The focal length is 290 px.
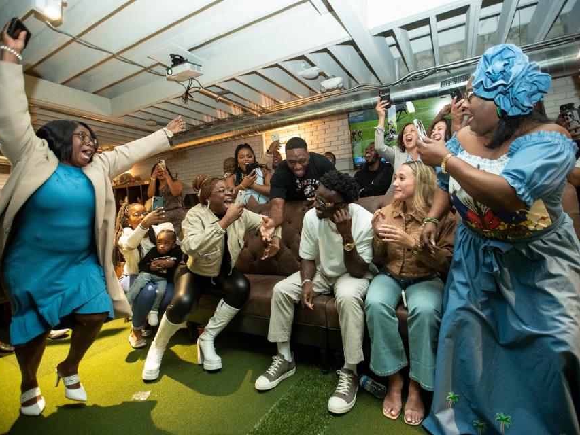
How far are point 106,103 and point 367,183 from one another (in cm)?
591

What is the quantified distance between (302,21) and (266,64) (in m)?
0.88

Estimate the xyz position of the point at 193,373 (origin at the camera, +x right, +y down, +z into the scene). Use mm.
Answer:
(-782, 1270, 2400)

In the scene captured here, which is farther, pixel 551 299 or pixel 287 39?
pixel 287 39

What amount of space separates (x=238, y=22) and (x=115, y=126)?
205 inches

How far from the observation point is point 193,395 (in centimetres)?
211

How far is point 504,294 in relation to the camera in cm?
138

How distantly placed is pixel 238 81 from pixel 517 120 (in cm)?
550

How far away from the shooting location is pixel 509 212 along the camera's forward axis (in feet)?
4.11

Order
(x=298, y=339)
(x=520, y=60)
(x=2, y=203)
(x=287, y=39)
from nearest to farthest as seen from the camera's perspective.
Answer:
1. (x=520, y=60)
2. (x=2, y=203)
3. (x=298, y=339)
4. (x=287, y=39)

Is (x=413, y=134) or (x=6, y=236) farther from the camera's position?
(x=413, y=134)

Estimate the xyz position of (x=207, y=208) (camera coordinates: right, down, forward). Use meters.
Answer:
(-0.76, -0.08, 2.70)

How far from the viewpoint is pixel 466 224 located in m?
1.52

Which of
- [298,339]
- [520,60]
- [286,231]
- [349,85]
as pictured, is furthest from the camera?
[349,85]

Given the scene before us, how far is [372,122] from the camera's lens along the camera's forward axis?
5.97 metres

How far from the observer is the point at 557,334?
1.22 m

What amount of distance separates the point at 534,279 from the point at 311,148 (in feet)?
20.6

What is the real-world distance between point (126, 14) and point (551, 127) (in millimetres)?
4615

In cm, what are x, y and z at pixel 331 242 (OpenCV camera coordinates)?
(32, 20, 225)

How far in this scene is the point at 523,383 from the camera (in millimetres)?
1339

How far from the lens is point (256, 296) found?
248cm

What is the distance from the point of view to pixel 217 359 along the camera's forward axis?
2.40m

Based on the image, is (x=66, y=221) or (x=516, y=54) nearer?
(x=516, y=54)
